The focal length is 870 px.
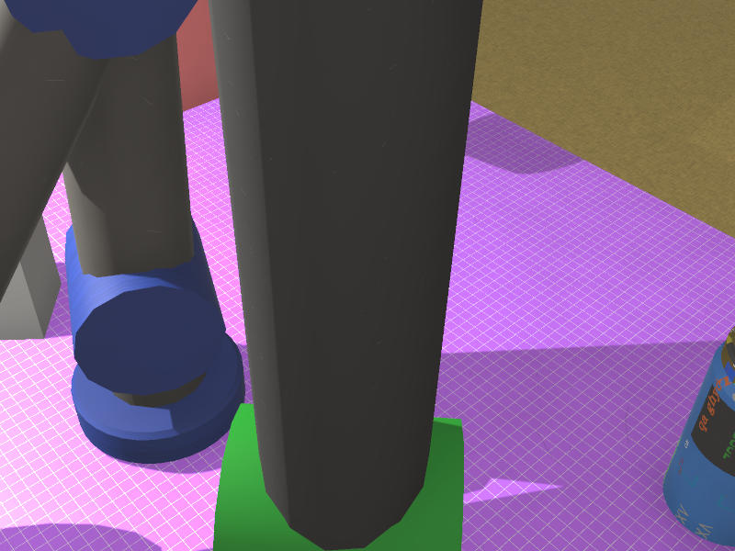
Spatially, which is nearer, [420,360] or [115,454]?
[420,360]

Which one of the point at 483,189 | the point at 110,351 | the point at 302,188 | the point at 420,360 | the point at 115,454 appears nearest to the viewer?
the point at 302,188

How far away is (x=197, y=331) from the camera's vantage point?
574 millimetres

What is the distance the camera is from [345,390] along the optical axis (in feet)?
1.041

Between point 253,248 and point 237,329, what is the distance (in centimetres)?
46.3

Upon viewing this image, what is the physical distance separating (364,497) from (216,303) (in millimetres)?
243

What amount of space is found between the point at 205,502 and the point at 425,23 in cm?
46.5

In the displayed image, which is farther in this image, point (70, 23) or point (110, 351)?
point (110, 351)

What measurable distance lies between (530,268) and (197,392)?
338 millimetres

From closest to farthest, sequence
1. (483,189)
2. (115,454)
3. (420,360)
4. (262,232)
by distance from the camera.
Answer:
1. (262,232)
2. (420,360)
3. (115,454)
4. (483,189)

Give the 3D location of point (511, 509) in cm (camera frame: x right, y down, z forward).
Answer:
(10.1, 16.5, 61.3)

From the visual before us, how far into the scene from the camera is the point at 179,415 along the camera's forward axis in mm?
625

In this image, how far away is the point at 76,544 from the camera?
58.4 centimetres

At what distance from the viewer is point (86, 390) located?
64.0cm

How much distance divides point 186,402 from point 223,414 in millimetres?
28

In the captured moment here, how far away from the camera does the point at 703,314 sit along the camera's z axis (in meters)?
0.769

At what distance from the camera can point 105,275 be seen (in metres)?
0.550

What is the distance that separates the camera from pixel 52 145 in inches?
17.55

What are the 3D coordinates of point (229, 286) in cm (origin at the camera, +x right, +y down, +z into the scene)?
(-12.4, 1.0, 78.2)

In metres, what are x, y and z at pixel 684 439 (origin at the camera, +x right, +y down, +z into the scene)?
(0.212, 0.110, 0.583)

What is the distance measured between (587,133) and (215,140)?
1.941 meters

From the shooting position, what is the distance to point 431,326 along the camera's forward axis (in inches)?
12.51

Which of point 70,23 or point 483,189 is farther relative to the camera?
point 483,189
